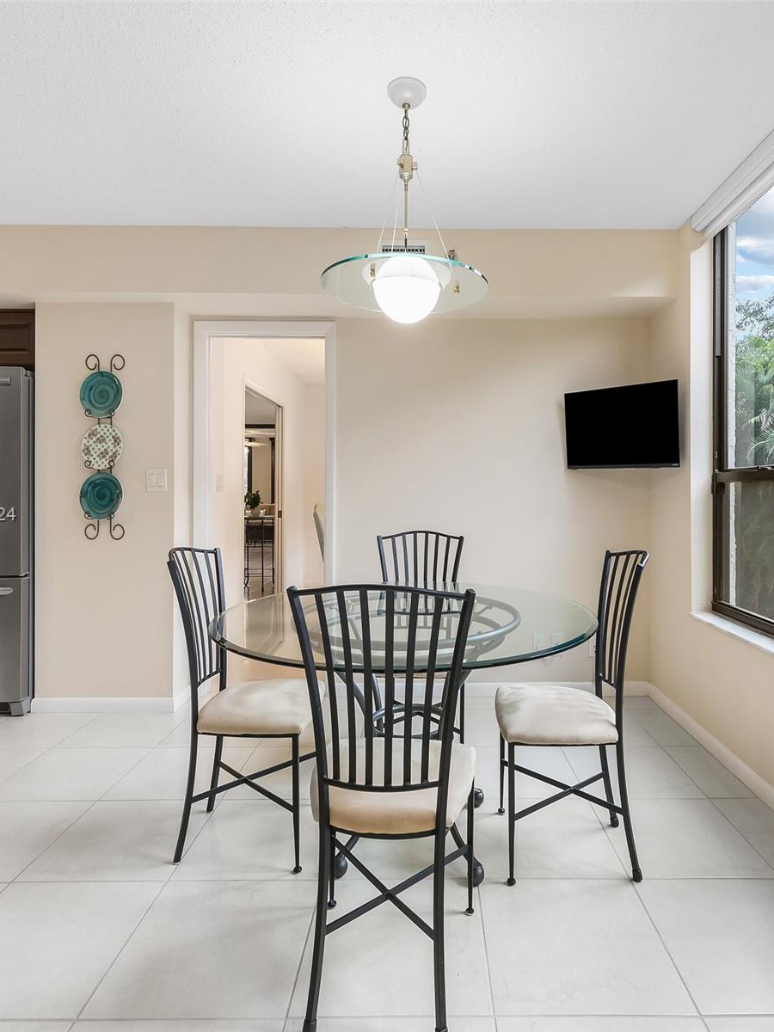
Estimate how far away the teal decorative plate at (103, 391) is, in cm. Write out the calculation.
Endpoints: (100, 370), (100, 418)
Real size ≈ 26.6 cm
Size in the image = 418 - 370 = 48 px
Focal length ≈ 660 px
Depth = focal length · real size / size in the image = 660 · 26.6 / 48 = 365.8 cm
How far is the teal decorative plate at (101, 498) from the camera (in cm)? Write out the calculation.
Endpoints: (101, 471), (101, 520)
Real size ≈ 27.0 cm
Size in the image = 520 - 471 = 49 px
Depth = focal length · real size / size in the image = 660 · 27.0 / 49 = 363.7 cm
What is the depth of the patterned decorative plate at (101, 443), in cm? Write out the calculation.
Endpoints: (102, 421), (102, 470)
Real size ≈ 27.4 cm
Size in the image = 470 - 421 = 49 px
Depth = focal length · real size / size in the image = 660 · 27.4 / 49 = 369.1 cm
